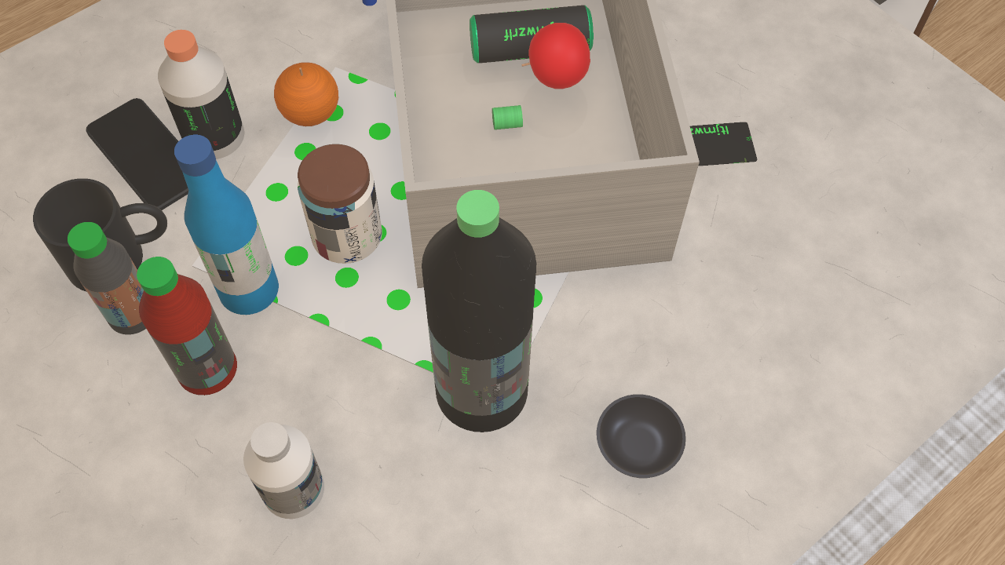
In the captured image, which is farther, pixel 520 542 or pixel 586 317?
pixel 586 317

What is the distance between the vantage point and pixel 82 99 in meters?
1.198

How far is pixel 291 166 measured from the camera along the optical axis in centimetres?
115.3

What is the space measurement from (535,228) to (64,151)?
53.3 centimetres

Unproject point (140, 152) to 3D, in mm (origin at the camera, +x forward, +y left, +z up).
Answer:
(1152, 387, 139)

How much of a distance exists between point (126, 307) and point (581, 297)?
0.437m

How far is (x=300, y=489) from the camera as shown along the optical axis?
0.912 meters

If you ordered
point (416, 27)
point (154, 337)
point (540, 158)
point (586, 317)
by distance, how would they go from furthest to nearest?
point (416, 27) > point (540, 158) > point (586, 317) > point (154, 337)

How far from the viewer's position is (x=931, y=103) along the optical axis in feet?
3.952

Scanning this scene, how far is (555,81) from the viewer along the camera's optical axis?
114.6 cm

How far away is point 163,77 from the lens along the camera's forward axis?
106.9cm

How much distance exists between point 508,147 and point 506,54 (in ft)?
0.366

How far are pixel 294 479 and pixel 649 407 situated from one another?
333 millimetres

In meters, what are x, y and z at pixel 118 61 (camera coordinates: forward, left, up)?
(1.225, 0.437, 0.252)

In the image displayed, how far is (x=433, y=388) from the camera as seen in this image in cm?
102.7

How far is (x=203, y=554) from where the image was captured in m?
0.946
